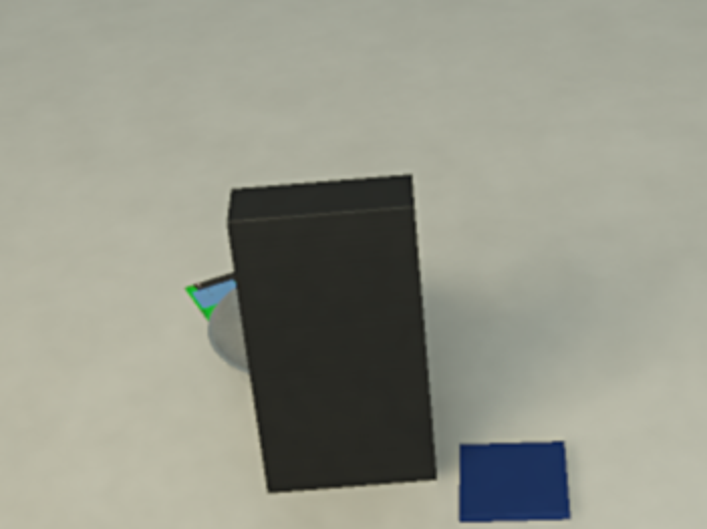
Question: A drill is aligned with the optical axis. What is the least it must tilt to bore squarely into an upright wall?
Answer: About 32 deg

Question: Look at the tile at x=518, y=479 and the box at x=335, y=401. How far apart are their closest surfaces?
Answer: About 1.3 cm

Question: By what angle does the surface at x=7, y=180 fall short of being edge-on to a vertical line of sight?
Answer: About 90 deg

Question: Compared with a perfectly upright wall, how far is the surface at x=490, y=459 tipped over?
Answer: About 90 deg

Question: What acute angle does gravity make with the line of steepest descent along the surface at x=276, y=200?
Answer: About 90 deg

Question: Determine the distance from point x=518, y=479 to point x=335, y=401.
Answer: About 12.2 cm

